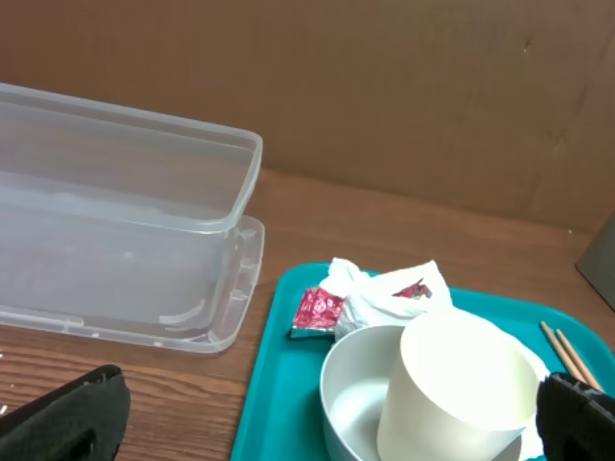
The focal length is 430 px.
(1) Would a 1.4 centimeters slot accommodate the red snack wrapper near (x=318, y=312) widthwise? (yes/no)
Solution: no
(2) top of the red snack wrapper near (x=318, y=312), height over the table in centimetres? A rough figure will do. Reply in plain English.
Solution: It reaches 3 centimeters.
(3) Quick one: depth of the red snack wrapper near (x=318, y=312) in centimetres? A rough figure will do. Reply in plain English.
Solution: It's roughly 33 centimeters from the lens.
